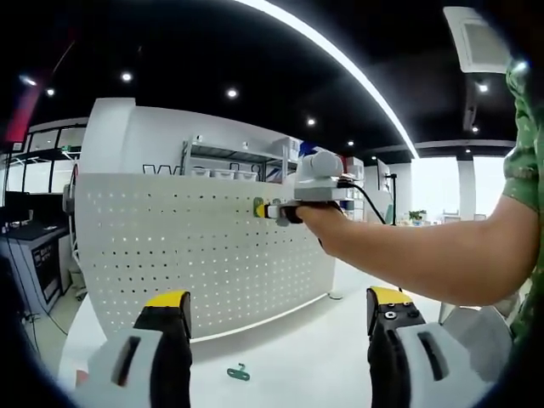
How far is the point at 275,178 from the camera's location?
10.758ft

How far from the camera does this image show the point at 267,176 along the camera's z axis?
10.865ft

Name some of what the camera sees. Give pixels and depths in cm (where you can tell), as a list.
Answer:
- worktop [297, 358]: 28.2 cm
- spare green hook [240, 372]

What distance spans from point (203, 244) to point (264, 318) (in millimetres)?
270

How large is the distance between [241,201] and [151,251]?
0.212m

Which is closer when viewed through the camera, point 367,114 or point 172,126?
point 172,126

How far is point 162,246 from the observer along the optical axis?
0.910 feet

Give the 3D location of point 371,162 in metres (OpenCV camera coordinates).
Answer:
(3.048, -1.468, 5.091)

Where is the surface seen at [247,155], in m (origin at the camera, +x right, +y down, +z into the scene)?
(-0.430, -0.801, 2.604)

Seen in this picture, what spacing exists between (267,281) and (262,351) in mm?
178

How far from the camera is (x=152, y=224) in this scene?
0.871 ft

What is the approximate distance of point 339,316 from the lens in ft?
1.431

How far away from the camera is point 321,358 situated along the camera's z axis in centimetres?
27.4

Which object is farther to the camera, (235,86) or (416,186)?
(416,186)

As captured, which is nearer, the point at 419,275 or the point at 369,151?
the point at 419,275

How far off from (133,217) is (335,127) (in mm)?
4181

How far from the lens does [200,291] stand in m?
0.320

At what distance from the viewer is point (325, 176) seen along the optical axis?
0.804 ft
